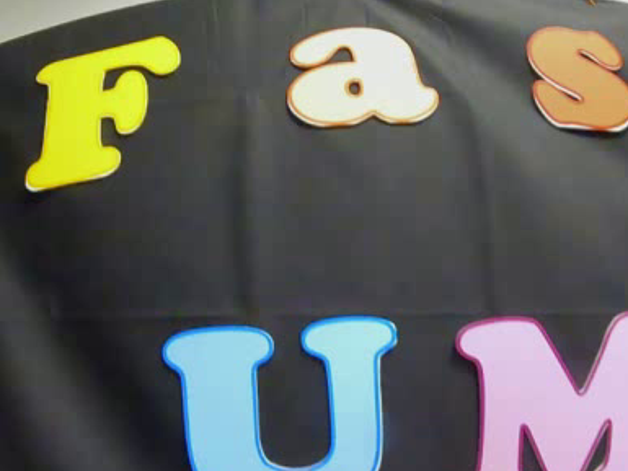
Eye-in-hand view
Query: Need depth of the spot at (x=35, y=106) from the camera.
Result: about 91.9 centimetres
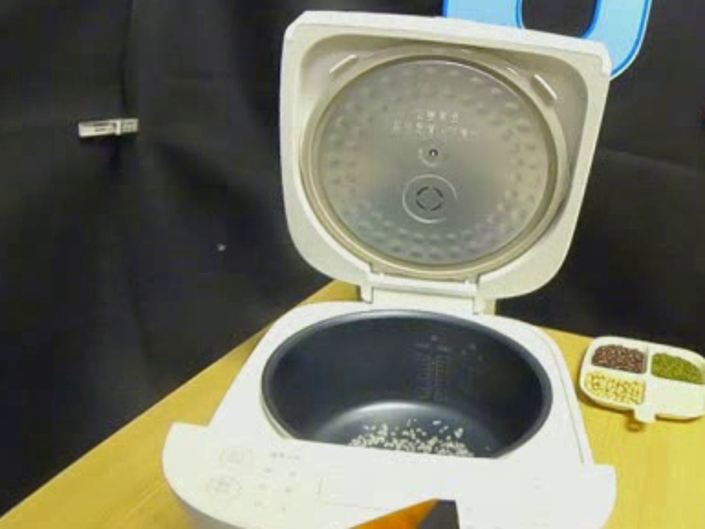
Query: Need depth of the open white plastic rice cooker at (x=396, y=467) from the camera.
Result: about 26.6 centimetres
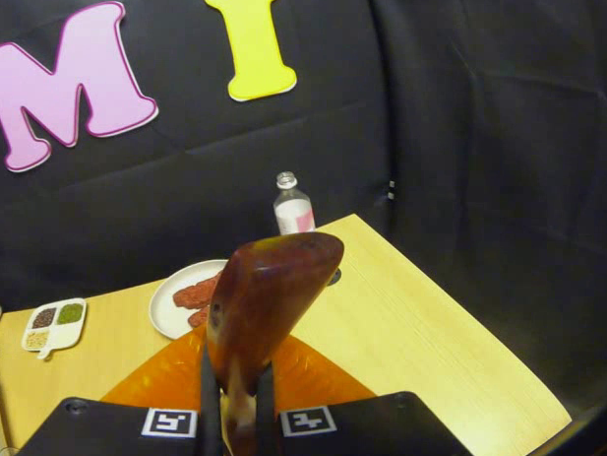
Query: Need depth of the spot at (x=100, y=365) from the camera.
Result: about 39.9 centimetres
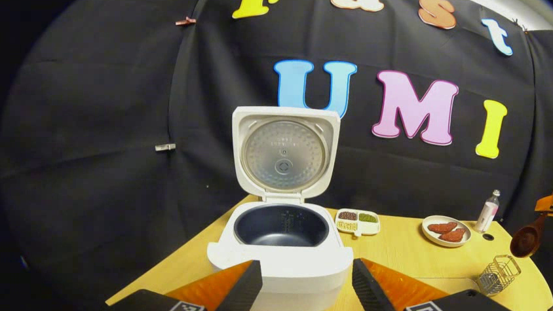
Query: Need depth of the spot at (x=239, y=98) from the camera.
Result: about 86.8 centimetres
